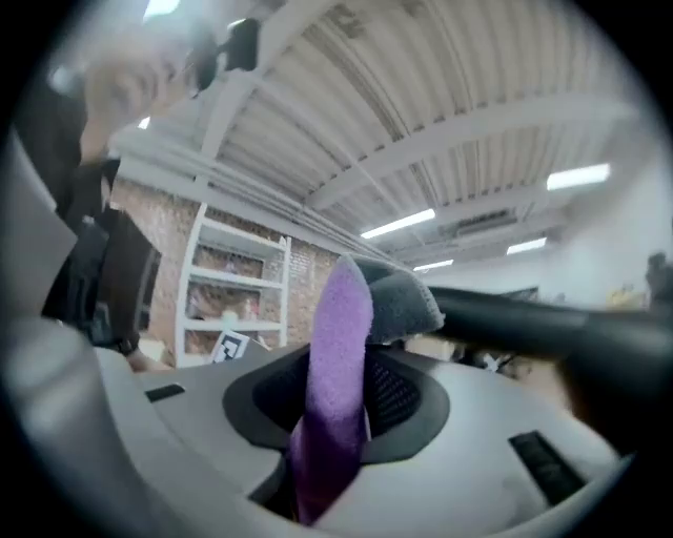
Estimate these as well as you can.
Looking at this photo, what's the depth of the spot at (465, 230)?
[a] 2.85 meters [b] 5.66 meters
[a]
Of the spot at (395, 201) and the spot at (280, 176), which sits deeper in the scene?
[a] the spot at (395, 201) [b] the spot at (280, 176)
[a]
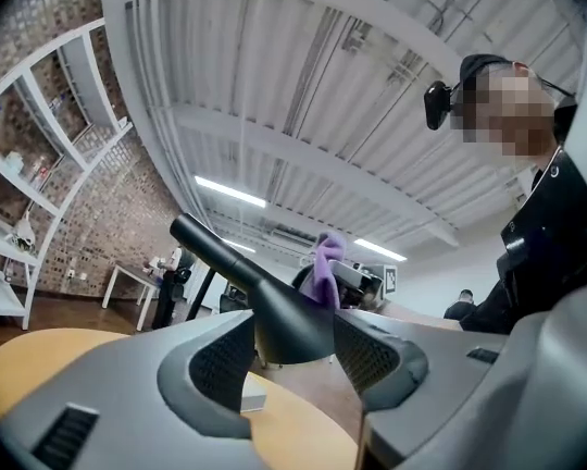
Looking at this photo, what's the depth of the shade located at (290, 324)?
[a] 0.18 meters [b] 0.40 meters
[a]
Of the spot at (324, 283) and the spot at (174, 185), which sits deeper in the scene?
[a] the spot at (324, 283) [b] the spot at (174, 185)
[b]
